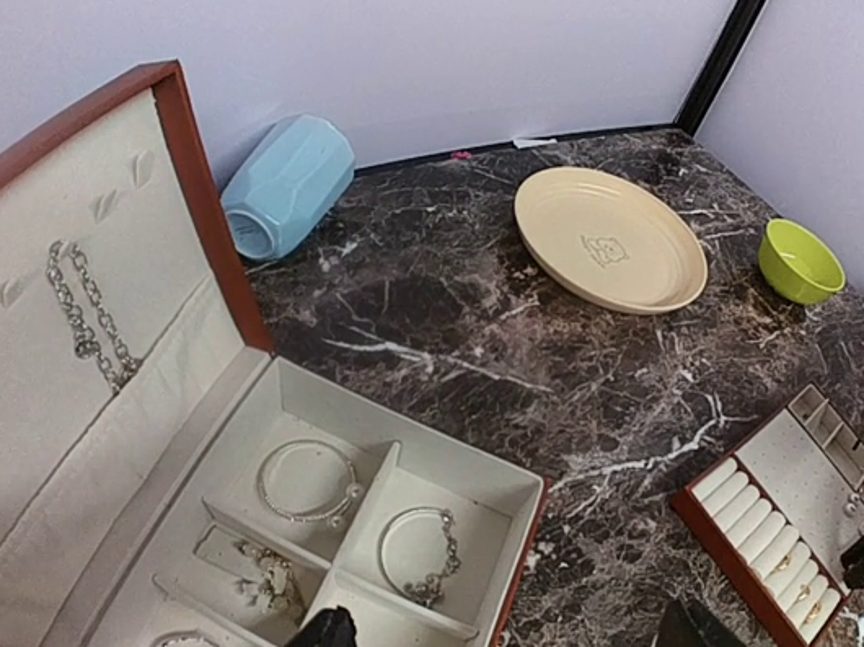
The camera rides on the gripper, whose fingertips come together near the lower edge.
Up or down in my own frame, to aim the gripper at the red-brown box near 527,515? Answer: Down
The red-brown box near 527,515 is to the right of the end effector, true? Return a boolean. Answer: True
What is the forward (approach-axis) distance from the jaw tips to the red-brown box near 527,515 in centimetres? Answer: ~16.4 centimeters
